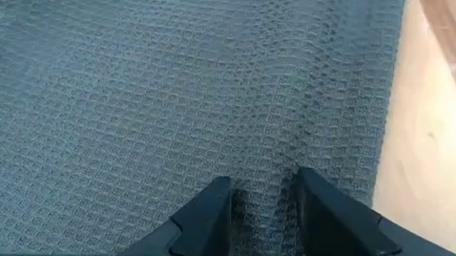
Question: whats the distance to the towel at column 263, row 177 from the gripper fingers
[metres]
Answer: 0.005 metres

